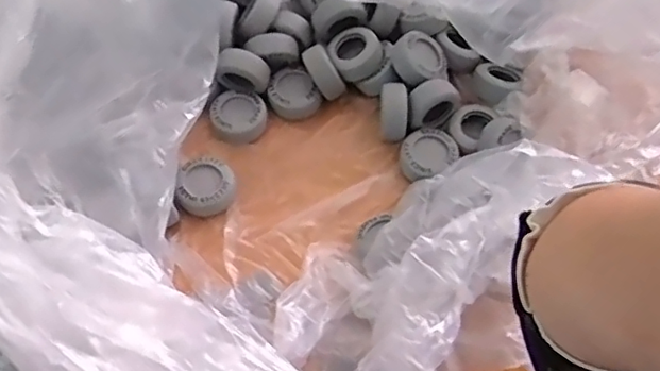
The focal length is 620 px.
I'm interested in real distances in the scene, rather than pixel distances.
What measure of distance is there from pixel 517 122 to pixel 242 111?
24.3 cm

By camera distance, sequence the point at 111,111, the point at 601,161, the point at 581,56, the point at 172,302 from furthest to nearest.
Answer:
the point at 581,56 → the point at 601,161 → the point at 111,111 → the point at 172,302

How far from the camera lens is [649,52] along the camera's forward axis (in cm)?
50.9

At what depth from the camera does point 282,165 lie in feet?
1.812

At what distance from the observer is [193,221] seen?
52.3cm

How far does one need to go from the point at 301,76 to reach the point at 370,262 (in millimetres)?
201

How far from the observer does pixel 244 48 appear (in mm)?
563

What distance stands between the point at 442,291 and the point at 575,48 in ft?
0.853

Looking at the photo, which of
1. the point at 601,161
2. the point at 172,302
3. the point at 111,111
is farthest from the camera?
the point at 601,161

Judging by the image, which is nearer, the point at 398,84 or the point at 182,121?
the point at 182,121

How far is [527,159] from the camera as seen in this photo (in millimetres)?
442

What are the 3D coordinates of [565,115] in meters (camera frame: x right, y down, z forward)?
(0.193, -0.057, 0.502)

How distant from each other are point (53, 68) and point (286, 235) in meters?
0.214

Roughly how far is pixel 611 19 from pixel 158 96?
0.356m

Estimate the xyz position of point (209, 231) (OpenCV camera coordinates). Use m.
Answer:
(-0.101, 0.039, 0.519)

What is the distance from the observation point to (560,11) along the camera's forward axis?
0.510 metres

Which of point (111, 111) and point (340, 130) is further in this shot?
point (340, 130)

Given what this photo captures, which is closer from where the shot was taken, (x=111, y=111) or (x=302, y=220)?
(x=111, y=111)

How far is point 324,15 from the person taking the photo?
58.1 cm

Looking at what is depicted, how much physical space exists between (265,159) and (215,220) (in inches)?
2.88

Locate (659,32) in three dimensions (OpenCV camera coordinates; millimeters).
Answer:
(262, -122, 488)

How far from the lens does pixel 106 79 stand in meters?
0.453

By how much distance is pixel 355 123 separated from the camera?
1.893ft
